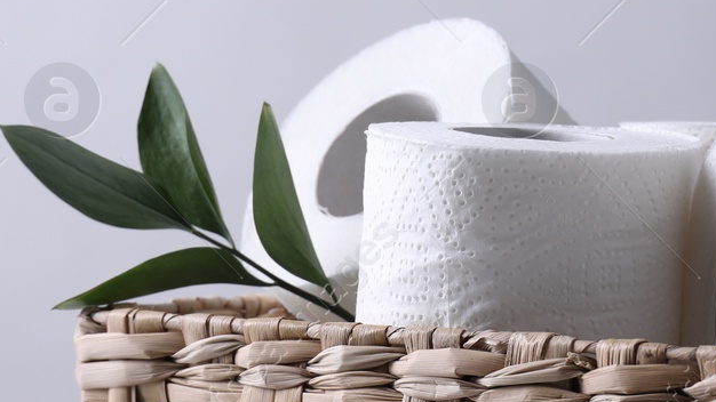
the green leaf at column 168, row 276 overall length: 72mm
the plant stem aperture needed: 4mm
